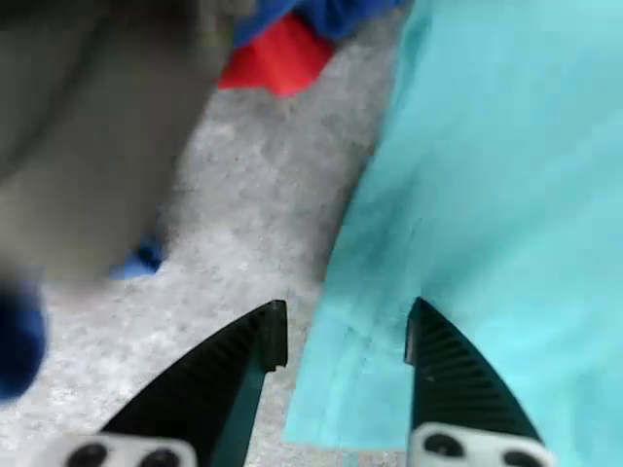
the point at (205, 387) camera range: 4 in
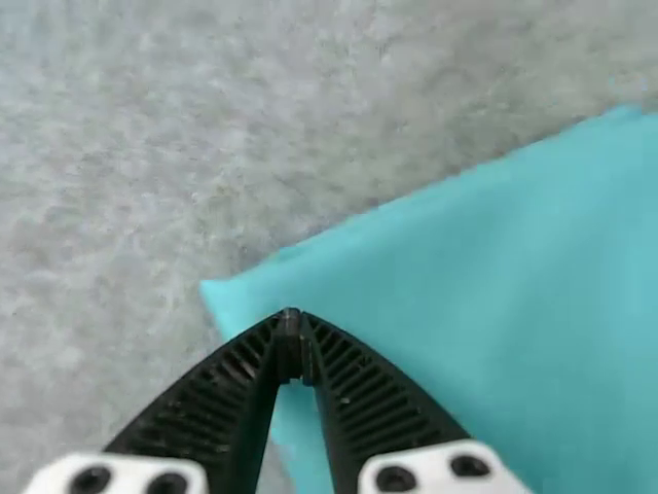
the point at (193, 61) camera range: 6 in
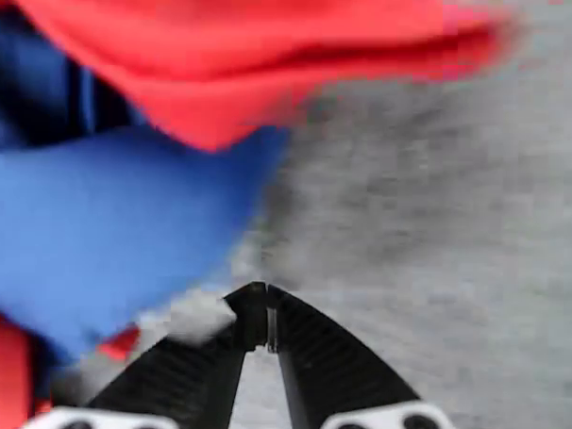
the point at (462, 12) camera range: 2 in
